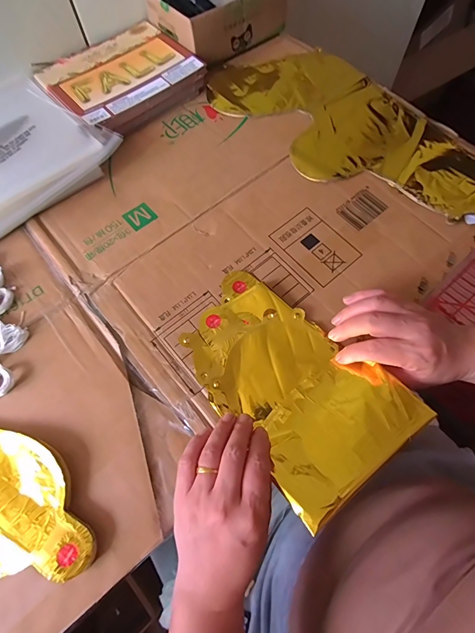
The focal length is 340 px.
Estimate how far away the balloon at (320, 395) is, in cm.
32.2
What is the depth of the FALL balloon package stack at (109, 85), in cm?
49.5
